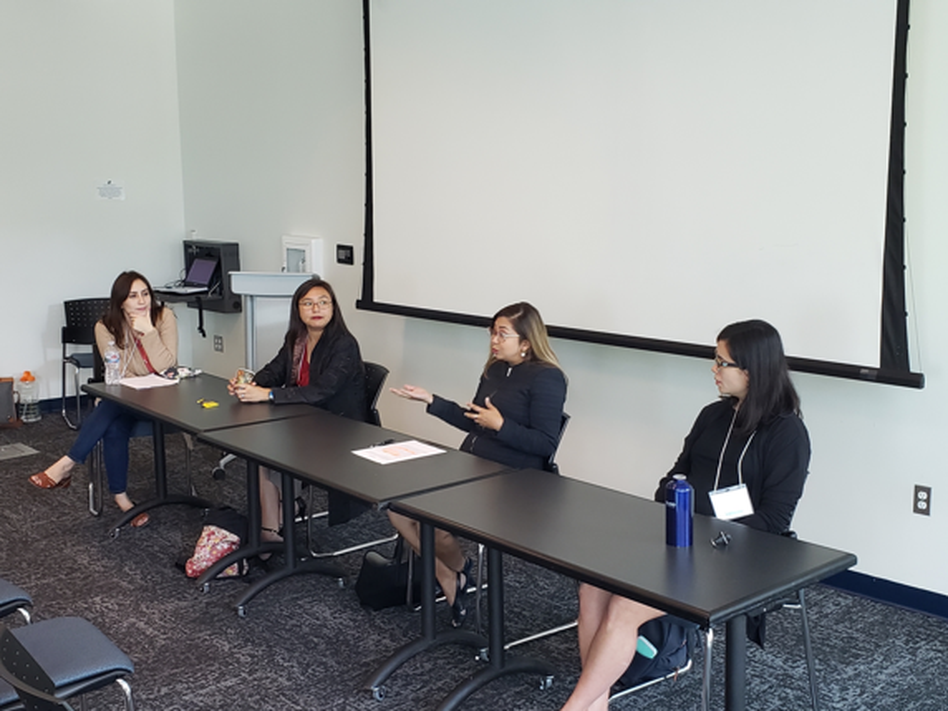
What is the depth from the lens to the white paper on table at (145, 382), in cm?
446.5
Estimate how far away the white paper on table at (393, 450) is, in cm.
317.8
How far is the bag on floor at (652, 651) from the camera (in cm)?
279.7
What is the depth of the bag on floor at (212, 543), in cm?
387.3
